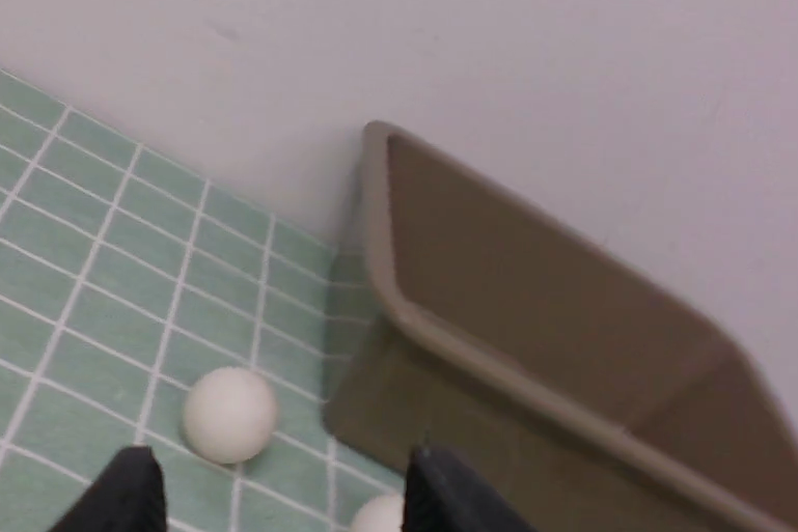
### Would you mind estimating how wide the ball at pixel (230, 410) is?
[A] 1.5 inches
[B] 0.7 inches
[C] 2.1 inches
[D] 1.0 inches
A

